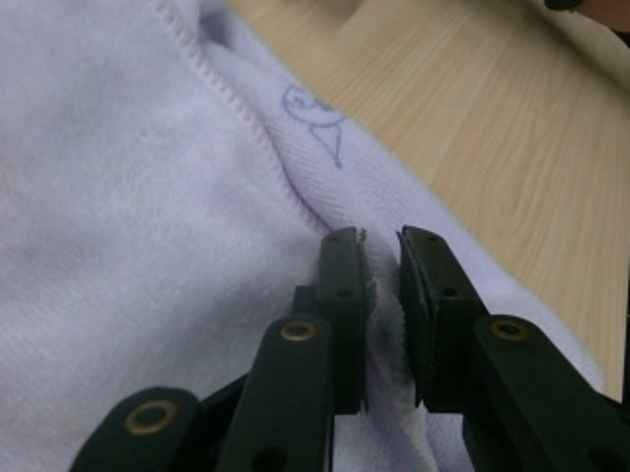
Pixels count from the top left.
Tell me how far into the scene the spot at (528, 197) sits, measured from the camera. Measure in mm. around 194 mm
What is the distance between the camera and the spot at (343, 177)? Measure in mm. around 124 mm
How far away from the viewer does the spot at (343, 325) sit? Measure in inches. around 3.0 in
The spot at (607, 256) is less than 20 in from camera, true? yes
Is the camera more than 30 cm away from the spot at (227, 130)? no
